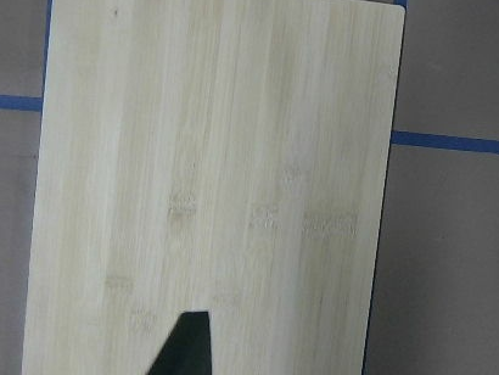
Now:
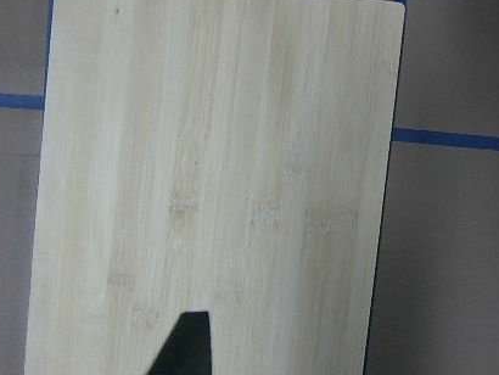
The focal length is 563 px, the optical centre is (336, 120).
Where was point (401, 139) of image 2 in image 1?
[400, 142]
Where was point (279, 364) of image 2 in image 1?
[277, 367]
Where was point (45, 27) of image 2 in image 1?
[43, 28]
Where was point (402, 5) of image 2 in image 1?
[402, 8]
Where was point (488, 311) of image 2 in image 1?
[486, 313]
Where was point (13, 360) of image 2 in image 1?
[11, 362]
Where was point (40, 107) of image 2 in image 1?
[38, 109]
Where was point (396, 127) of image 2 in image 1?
[395, 129]
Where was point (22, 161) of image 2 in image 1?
[20, 162]
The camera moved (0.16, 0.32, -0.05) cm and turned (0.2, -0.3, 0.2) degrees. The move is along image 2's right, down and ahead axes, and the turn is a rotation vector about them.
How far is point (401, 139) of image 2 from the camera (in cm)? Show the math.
In image 1: (400, 142)
Lens distortion: small
With the camera's turn undone = (400, 142) rotated by (-0.2, 0.3, -0.2) degrees = (403, 144)
Shift in y = 144 - 139 = 5 px, too small to triangulate
Depth ≈ 41.5 cm
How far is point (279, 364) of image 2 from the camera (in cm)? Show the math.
In image 1: (277, 367)
Lens distortion: small
With the camera's turn undone = (277, 367) rotated by (-0.2, 0.3, -0.2) degrees = (281, 369)
Shift in y = 369 - 364 = 5 px, too small to triangulate
Depth ≈ 41.2 cm
